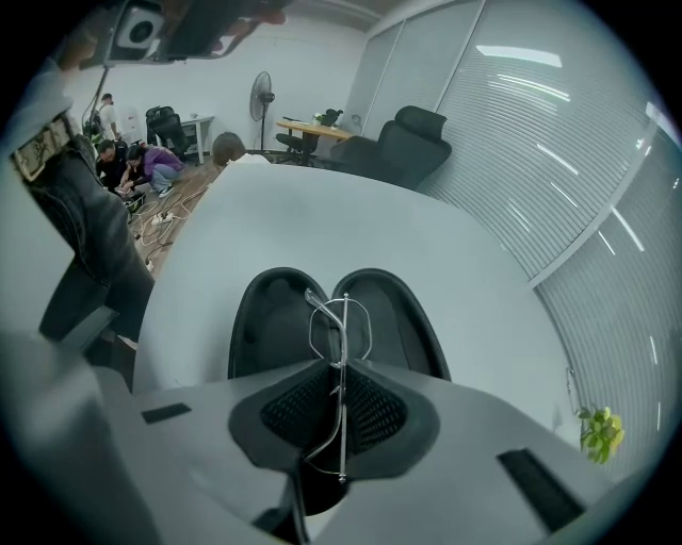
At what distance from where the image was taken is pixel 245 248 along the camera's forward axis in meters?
0.16

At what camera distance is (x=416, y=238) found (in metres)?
0.28

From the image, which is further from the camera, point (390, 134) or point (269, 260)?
point (390, 134)

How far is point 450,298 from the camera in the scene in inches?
8.09

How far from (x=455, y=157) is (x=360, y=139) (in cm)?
62.5

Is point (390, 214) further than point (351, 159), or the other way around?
point (351, 159)

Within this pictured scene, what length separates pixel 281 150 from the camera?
226.4 centimetres

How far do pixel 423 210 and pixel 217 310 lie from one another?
47.8 centimetres

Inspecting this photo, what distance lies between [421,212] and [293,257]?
0.36 metres

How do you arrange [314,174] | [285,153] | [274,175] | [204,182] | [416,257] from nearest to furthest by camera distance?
[416,257] → [274,175] → [314,174] → [204,182] → [285,153]

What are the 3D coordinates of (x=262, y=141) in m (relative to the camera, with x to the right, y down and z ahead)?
(-1.279, -2.165, 2.005)

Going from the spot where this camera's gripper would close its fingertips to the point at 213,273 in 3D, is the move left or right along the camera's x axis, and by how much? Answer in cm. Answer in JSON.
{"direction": "left", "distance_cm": 12.0}

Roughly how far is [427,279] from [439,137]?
3.085 ft

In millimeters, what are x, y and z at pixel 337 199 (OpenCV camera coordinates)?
(-9, -142, 287)

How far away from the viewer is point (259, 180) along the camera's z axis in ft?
0.87

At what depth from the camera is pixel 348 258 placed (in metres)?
0.20

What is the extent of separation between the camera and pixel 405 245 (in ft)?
0.83

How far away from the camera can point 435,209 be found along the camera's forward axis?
441 millimetres

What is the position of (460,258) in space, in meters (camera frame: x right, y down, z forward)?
(0.253, -0.035, 0.296)

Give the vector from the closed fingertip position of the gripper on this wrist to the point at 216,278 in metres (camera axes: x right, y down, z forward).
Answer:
(-0.114, -0.049, 0.027)

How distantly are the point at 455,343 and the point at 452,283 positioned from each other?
0.11 m

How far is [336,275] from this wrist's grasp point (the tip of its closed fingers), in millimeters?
87

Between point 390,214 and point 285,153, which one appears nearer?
point 390,214

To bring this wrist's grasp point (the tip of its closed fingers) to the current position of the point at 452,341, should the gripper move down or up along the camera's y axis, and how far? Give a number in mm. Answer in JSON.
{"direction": "down", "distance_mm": 25}

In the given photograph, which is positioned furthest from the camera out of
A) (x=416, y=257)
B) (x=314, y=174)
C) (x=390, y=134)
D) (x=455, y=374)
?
(x=390, y=134)

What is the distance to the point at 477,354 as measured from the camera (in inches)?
6.13

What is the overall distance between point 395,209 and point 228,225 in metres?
0.32
